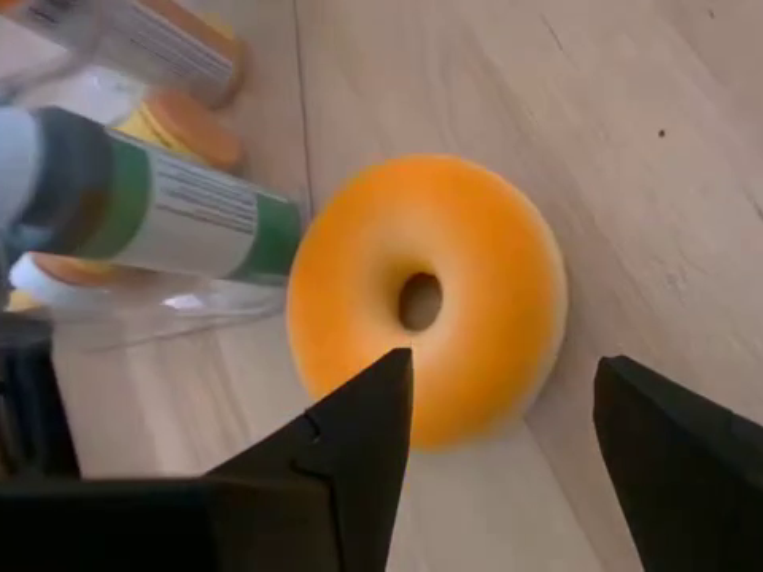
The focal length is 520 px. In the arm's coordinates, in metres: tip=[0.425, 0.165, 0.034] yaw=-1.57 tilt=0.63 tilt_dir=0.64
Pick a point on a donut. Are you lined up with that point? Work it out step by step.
Donut: pixel (431, 216)
Spot straight below the gripper: (535, 367)
Error right in the image: about -0.027 m
Error up in the image: about 0.040 m
Image right, in the arm's axes = (cos(yaw), sin(yaw)) = (cos(-1.57), sin(-1.57)) = (0.001, -1.000)
Image up, in the arm's axes = (-sin(yaw), cos(yaw)) = (1.000, 0.001)
Move = error right * image right + error up * image up = -0.027 * (0.001, -1.000) + 0.040 * (1.000, 0.001) = (0.040, 0.027) m
Goal = tip + move = (0.425, 0.165) + (0.040, 0.027) = (0.465, 0.192) m
Distance to move = sqrt(0.040^2 + 0.027^2) = 0.048 m
Lined up (within 0.02 m)? 0.048 >= 0.02, so no
